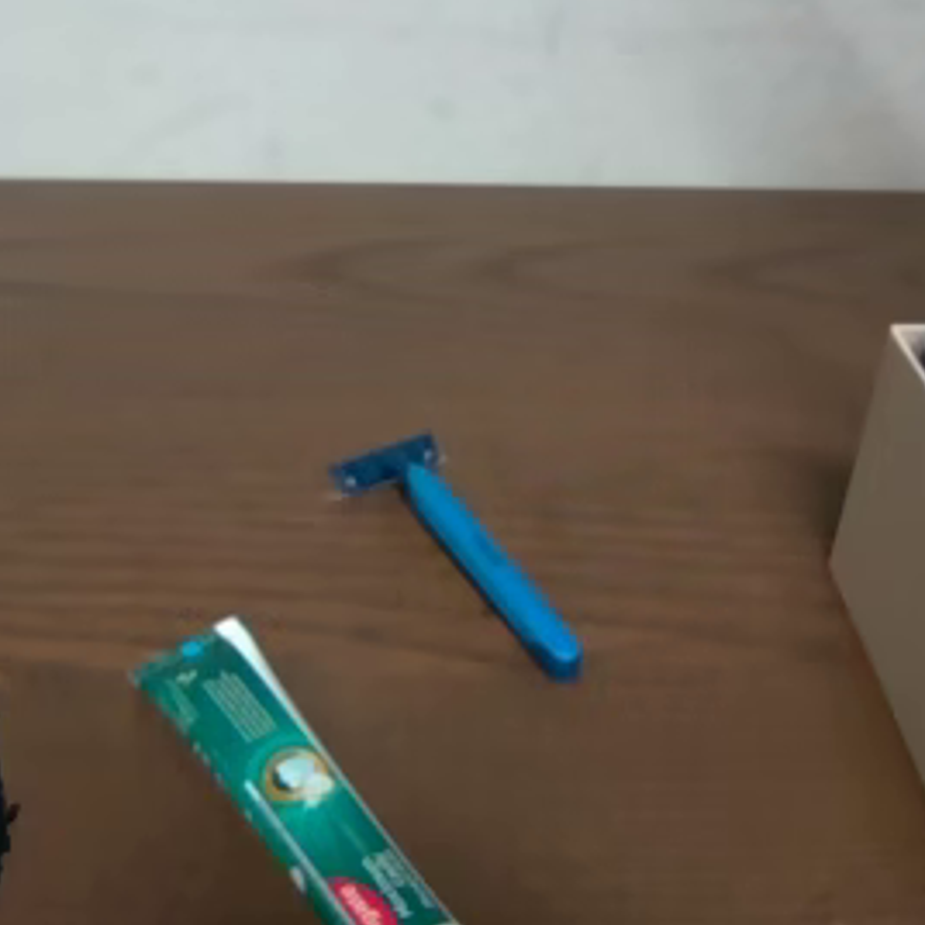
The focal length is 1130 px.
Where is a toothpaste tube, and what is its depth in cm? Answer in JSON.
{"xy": [212, 688], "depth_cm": 29.8}
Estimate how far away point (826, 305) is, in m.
0.524
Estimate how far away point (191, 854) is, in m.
0.271
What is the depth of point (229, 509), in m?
0.380
